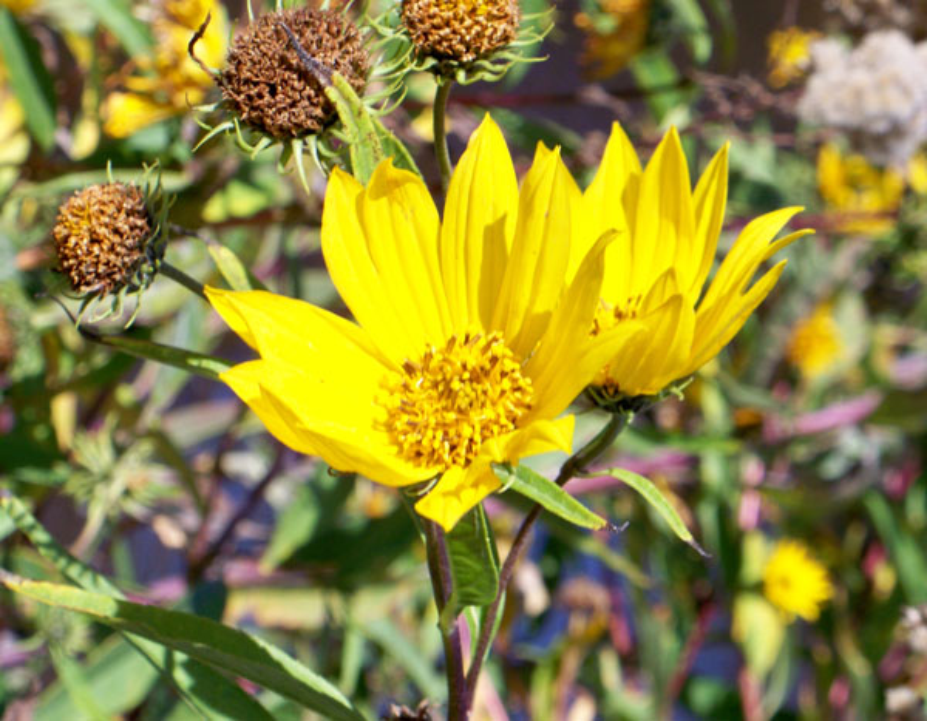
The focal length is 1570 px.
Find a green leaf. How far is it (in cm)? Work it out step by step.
Pixel: (162, 354)
Edges: (81, 332), (227, 369)
Span in pixels = √((227 − 81)² + (369 − 332)²) = 151 px
Real span ≈ 2.4 cm
Distance = focal length × real span / span in pixels = 1570 × 2.4 / 151 = 25.0 cm
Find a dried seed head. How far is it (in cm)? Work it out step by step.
Pixel: (288, 76)
Edges: (232, 108), (356, 27)
Span in pixels = √((356 − 232)² + (108 − 27)²) = 148 px
Real span ≈ 2.2 cm
Distance = focal length × real span / span in pixels = 1570 × 2.2 / 148 = 23.3 cm
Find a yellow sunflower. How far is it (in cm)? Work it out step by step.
Pixel: (433, 328)
Edges: (285, 442), (578, 210)
Span in pixels = √((578 − 285)² + (442 − 210)²) = 374 px
Real span ≈ 5.8 cm
Distance = focal length × real span / span in pixels = 1570 × 5.8 / 374 = 24.3 cm
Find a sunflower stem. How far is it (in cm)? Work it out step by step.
Pixel: (524, 534)
Edges: (465, 704), (620, 411)
Span in pixels = √((620 − 465)² + (704 − 411)²) = 331 px
Real span ≈ 5.1 cm
Distance = focal length × real span / span in pixels = 1570 × 5.1 / 331 = 24.2 cm
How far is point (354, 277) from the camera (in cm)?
24.2
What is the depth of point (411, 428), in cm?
25.1
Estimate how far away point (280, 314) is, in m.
0.23
